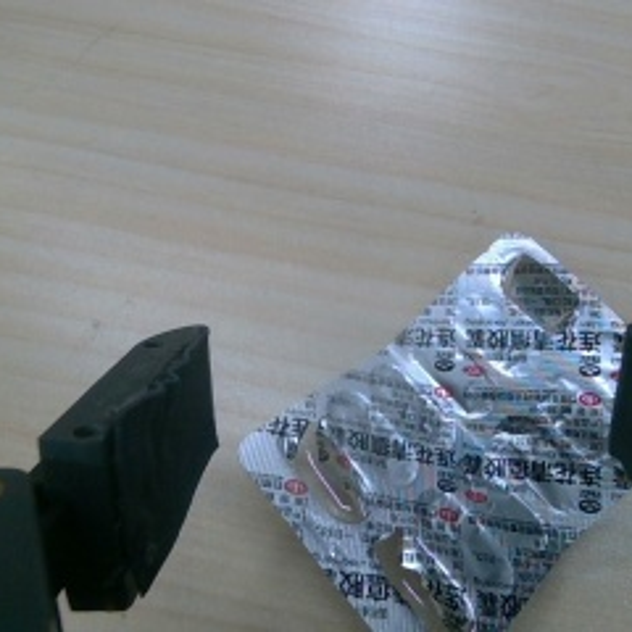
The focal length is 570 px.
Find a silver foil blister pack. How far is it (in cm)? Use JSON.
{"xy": [435, 470], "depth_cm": 11.6}
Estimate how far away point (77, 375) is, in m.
0.138
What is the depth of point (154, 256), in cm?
15.0
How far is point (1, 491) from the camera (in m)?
0.060
